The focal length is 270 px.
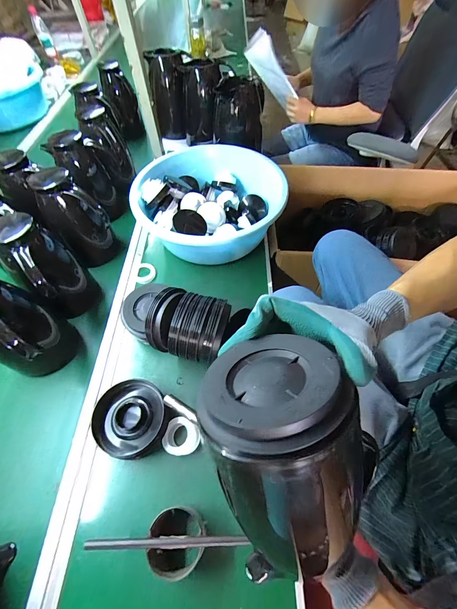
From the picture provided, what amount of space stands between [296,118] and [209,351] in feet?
3.732

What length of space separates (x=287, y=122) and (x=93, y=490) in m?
1.610

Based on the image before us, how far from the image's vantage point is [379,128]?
3.474ft

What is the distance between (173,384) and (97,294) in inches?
12.36

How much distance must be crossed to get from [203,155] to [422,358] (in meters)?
0.743

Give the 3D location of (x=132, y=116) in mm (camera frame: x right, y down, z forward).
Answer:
(-390, -760, 1079)

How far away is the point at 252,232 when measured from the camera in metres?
0.566

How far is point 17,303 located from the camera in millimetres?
453

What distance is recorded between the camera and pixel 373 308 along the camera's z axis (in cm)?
30.0

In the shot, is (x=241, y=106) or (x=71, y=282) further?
(x=241, y=106)

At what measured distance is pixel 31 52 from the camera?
3.776 ft

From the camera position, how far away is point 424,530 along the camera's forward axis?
0.339m

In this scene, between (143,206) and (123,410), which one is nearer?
(123,410)

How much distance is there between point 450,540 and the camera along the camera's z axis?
316 mm

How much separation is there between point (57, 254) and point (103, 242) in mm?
163

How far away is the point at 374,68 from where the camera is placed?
37.88 inches

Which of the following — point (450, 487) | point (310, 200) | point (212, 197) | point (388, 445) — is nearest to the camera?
point (450, 487)

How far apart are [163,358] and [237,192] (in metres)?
0.532

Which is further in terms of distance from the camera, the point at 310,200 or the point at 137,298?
the point at 310,200

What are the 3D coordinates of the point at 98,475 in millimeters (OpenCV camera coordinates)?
(-226, 296, 462)

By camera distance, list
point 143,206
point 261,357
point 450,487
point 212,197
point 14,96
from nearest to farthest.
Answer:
point 261,357
point 450,487
point 143,206
point 212,197
point 14,96

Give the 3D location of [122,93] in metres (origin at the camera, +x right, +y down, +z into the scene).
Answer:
(-0.396, -0.786, 0.991)

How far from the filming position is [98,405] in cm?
45.6
